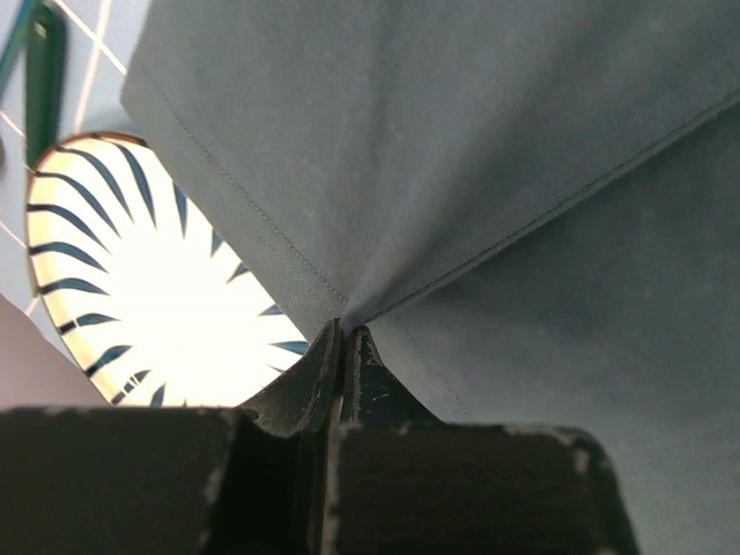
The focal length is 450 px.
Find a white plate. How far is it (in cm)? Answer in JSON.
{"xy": [160, 312], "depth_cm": 23.6}
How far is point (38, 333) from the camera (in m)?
0.327
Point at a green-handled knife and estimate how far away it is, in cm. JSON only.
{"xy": [44, 46], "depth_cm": 18.7}
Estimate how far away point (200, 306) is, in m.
0.218
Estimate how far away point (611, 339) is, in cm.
14.0
